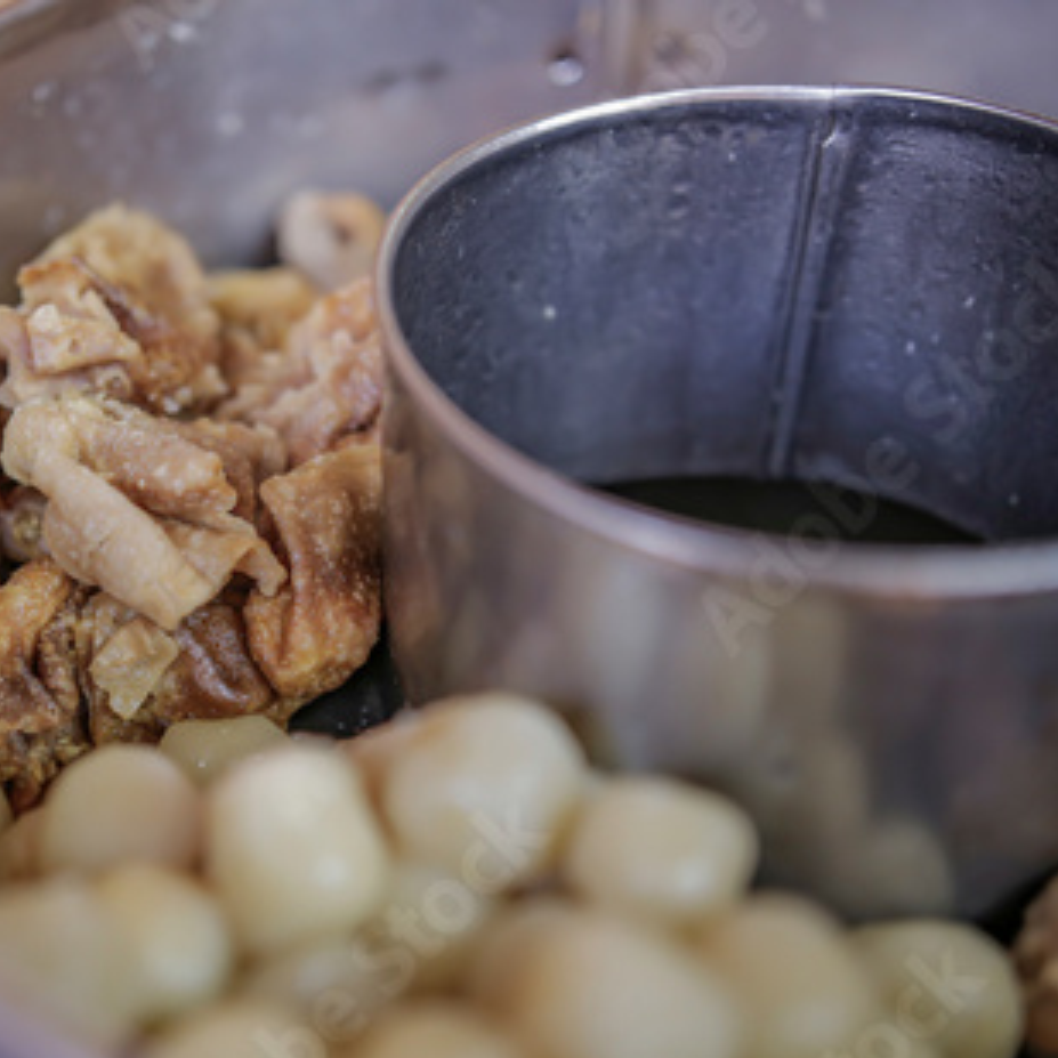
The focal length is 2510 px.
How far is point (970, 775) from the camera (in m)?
0.307
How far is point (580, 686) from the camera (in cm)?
31.8
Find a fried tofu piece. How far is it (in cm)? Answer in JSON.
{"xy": [135, 505], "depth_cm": 36.1}
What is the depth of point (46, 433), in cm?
36.5
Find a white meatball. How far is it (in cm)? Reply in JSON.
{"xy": [477, 785], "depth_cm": 29.4}
